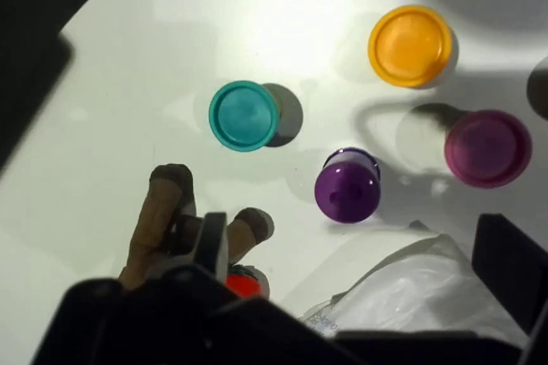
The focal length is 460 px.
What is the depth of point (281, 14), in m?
0.362
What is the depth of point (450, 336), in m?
0.097
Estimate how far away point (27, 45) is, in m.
0.422
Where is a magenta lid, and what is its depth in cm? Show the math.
Position in the image: (488, 143)
Endpoints: (488, 110), (488, 187)
Apparent size = 187 - 110 = 77 px
Real size ≈ 5.0 cm
Distance = focal length * real size / apparent size = 460 * 5.0 / 77 = 29.9 cm
